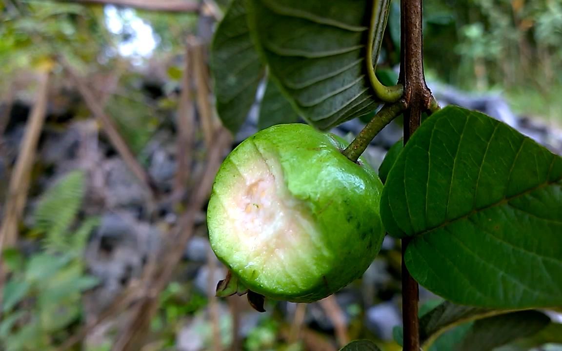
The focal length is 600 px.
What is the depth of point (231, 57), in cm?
43.7
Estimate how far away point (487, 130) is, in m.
0.330
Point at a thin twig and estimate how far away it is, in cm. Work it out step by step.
Position in the image: (185, 125)
Opposite edges: (180, 198), (190, 37)
Apparent size = √((190 − 180)² + (198 − 37)²) = 161 px
Real size ≈ 22.3 cm
Depth = focal length × real size ÷ apparent size = 600 × 22.3 ÷ 161 = 83.1 cm
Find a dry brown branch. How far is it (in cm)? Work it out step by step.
Position in the image: (175, 248)
Opposite edges: (126, 349), (228, 132)
Apparent size = √((228 − 126)² + (349 − 132)²) = 240 px
Real size ≈ 29.8 cm
Depth = focal length × real size ÷ apparent size = 600 × 29.8 ÷ 240 = 74.5 cm
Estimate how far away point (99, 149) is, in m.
1.218
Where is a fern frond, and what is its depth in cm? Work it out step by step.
Position in the image: (59, 209)
Opposite edges: (46, 245), (74, 170)
Apparent size = √((74 − 46)² + (245 − 170)²) = 80 px
Real size ≈ 13.9 cm
Depth = focal length × real size ÷ apparent size = 600 × 13.9 ÷ 80 = 104.2 cm
